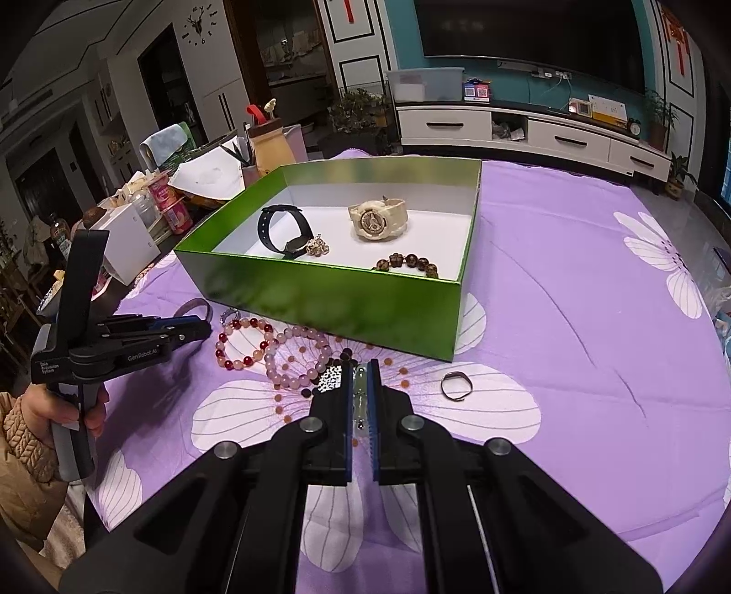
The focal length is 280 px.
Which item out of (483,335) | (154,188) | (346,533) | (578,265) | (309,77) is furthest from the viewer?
(309,77)

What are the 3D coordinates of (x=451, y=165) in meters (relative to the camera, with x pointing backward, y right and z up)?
(-0.276, 0.099, 0.146)

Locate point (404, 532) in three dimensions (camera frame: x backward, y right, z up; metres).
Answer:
(-0.113, 0.024, -0.130)

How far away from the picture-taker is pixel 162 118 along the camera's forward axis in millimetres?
2447

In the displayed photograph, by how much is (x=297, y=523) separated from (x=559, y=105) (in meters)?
2.311

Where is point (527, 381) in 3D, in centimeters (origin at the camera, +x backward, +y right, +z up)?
(-16.3, 11.4, -5.8)

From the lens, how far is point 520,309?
8.13 inches

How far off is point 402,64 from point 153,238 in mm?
1997

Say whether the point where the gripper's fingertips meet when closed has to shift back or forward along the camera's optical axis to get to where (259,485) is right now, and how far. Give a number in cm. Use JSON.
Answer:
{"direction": "back", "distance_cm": 8.0}

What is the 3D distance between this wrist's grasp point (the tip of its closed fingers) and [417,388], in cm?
6.7

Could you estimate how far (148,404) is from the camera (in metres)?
0.199

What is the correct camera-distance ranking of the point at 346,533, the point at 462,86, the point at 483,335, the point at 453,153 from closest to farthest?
1. the point at 346,533
2. the point at 483,335
3. the point at 462,86
4. the point at 453,153

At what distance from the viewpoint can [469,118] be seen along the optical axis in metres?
1.390

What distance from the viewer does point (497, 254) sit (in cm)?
25.9

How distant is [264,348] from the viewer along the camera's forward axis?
22.4 cm

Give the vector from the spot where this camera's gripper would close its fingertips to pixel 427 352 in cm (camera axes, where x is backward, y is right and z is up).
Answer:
(-5.9, 4.5, -0.2)

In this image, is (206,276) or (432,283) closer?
(432,283)

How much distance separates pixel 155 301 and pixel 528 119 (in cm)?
192.5

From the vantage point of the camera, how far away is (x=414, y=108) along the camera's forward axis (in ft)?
4.803

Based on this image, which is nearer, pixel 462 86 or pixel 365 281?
pixel 365 281

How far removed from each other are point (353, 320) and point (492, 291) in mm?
125

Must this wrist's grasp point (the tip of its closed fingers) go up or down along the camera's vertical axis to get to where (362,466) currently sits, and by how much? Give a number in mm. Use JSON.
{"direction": "down", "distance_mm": 66}

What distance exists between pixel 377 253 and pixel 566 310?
0.635ft

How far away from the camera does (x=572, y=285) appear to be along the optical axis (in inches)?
8.24

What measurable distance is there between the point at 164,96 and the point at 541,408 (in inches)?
176.93

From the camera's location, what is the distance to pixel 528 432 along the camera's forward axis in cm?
13.8

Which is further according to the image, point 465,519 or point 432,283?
point 432,283
